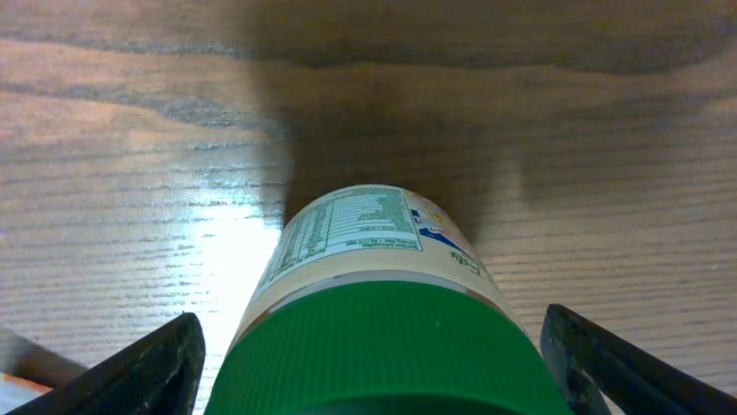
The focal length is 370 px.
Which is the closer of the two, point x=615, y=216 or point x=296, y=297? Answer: point x=296, y=297
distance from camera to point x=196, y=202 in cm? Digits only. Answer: 12
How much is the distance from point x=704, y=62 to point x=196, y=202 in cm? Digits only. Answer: 16
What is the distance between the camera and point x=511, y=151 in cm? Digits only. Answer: 12
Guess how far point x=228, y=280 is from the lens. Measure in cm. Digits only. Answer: 13
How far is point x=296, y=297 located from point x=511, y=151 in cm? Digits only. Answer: 8
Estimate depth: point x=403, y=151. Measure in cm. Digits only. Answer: 12
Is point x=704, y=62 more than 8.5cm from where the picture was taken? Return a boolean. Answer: True
